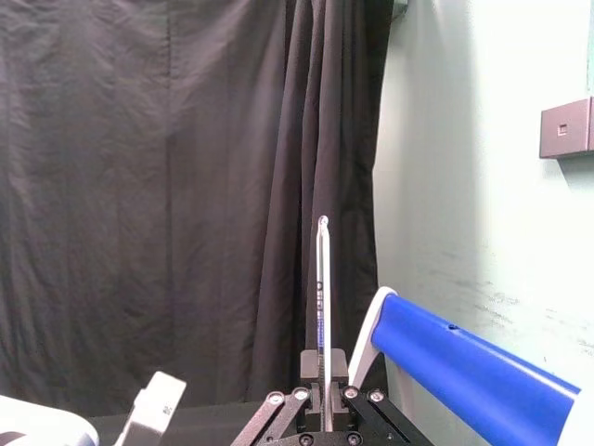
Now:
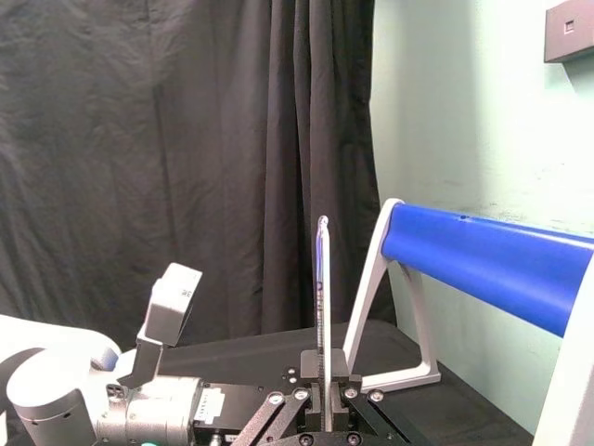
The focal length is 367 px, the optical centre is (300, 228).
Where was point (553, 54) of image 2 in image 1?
[548, 151]
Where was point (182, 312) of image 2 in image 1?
[161, 432]
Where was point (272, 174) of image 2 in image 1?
[273, 231]
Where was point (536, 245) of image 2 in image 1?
[520, 380]
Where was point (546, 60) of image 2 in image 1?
[541, 156]
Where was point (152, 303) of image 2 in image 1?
[132, 420]
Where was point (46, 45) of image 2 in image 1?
[71, 91]
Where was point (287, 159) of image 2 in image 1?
[289, 218]
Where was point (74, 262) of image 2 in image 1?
[68, 299]
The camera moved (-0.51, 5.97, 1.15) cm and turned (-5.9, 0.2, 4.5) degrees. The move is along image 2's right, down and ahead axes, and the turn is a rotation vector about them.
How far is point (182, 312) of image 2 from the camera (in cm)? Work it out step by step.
In image 1: (161, 432)
Lens distortion: small
Without the rotation = (161, 432) rotated by (5.9, -0.2, -4.5) degrees = (181, 395)
Disparity in y = 395 - 312 = 83 px
Pixels from centre = 395 - 228 = 167 px
Depth = (focal length * move down - pixels from centre * move ahead) / disparity = (367 * 5.97 - 167 * 1.15) / 83 = (2190.99 - 192.05) / 83 = 1998.94 / 83 = 24.1 cm
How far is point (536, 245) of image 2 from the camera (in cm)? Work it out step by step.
In image 1: (520, 380)
Lens distortion: small
Without the rotation = (520, 380) rotated by (5.9, -0.2, -4.5) degrees = (520, 320)
Disparity in y = 320 - 245 = 75 px
Pixels from centre = 320 - 228 = 92 px
Depth = (focal length * move down - pixels from centre * move ahead) / disparity = (367 * 5.97 - 92 * 1.15) / 75 = (2190.99 - 105.8) / 75 = 2085.19 / 75 = 27.8 cm
